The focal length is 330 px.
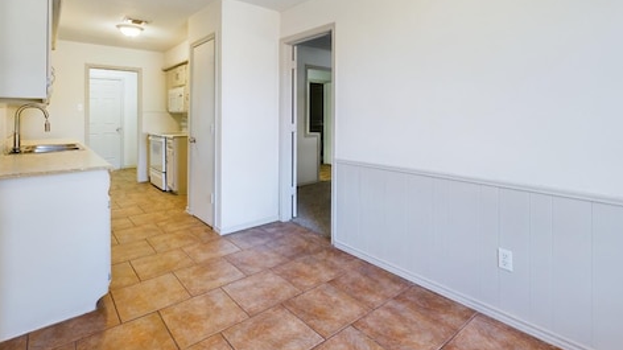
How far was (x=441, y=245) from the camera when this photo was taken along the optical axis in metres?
2.39

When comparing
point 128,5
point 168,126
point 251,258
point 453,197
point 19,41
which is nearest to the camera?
point 19,41

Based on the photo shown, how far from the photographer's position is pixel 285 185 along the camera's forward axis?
384 centimetres

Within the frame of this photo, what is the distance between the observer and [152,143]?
5624 mm

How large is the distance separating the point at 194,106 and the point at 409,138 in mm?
2515

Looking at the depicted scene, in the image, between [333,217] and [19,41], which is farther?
[333,217]

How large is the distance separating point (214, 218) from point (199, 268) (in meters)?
0.92

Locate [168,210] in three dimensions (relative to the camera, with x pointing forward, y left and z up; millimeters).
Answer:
(4177, 1825, -445)

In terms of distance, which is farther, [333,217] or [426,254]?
[333,217]

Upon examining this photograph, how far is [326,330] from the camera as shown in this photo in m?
1.95

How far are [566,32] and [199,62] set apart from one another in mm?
3236

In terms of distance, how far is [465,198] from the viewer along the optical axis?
2.24 metres

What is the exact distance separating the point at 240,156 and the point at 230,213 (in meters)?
0.60

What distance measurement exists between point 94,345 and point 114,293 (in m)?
0.53

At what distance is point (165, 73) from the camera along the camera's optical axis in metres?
5.91

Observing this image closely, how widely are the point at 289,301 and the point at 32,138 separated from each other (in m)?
5.16

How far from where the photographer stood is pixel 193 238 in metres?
3.27

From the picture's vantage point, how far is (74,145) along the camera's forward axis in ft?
12.3

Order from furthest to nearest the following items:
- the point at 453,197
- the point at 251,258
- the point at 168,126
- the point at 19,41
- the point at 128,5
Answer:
the point at 168,126, the point at 128,5, the point at 251,258, the point at 453,197, the point at 19,41

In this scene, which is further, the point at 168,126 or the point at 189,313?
the point at 168,126

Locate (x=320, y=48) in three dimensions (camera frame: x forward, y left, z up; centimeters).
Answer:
(542, -13, 210)

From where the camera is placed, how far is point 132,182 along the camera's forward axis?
5.83 metres

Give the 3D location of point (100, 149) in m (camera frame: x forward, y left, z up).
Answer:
(7.00, 4.59, 0.55)
